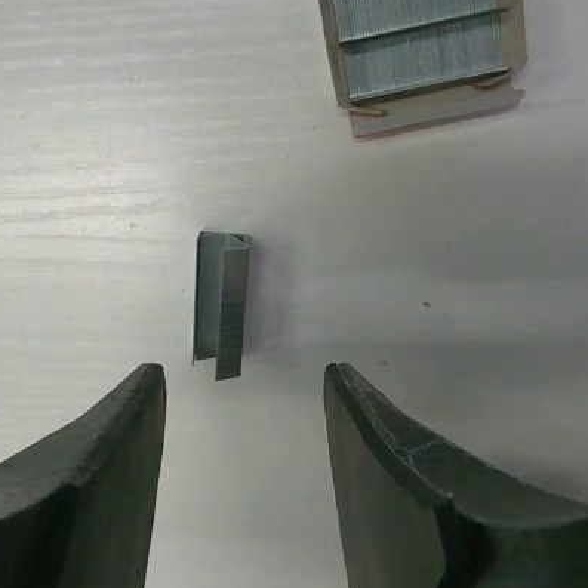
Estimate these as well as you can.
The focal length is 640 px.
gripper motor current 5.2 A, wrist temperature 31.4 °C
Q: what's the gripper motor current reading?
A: 5.2 A
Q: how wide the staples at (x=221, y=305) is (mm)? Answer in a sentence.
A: The span of the staples at (x=221, y=305) from edge to edge is 13 millimetres.
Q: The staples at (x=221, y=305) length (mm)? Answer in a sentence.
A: Lengthwise, the staples at (x=221, y=305) comes in at around 36 millimetres.
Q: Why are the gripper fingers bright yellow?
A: They aren't yellow, they're dark grey or black.
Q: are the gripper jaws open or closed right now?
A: Open
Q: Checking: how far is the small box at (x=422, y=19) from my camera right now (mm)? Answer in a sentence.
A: The small box at (x=422, y=19) appears at a camera distance of 141 millimetres.
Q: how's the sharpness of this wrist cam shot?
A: A bit soft and grainy
